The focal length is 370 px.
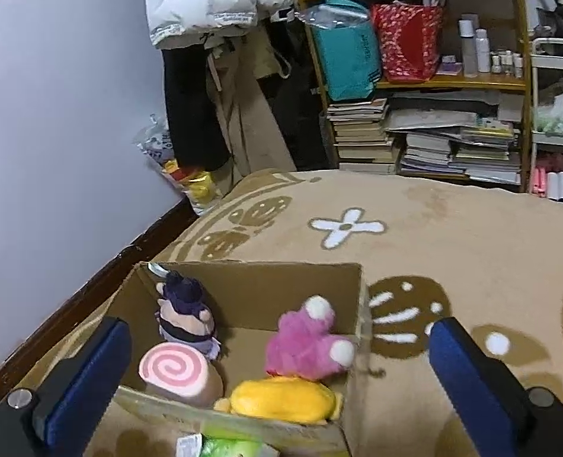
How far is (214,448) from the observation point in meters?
0.275

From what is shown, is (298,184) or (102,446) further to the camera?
(298,184)

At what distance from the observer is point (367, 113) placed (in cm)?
111.3

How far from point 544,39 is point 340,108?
685 mm

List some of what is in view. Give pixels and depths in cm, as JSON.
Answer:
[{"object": "carpet", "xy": [549, 250], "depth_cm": 37.6}, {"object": "cluttered bookshelf", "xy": [425, 84], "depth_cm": 97.9}]

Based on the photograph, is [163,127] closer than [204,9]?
No

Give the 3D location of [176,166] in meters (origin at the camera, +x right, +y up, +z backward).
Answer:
(-0.368, 0.216, -1.238)

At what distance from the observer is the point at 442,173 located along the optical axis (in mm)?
1122

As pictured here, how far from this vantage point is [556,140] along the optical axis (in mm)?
808

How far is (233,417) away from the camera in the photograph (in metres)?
0.220

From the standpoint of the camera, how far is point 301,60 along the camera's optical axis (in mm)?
1215

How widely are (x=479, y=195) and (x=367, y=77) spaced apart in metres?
0.671

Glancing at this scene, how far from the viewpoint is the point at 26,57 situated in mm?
847

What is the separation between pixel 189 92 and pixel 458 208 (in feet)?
2.949

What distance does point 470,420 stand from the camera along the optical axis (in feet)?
0.245

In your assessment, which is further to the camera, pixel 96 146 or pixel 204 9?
pixel 96 146

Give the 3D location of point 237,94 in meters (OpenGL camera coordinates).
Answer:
(-0.144, 0.443, -1.150)

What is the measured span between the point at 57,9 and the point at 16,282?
2.989 ft
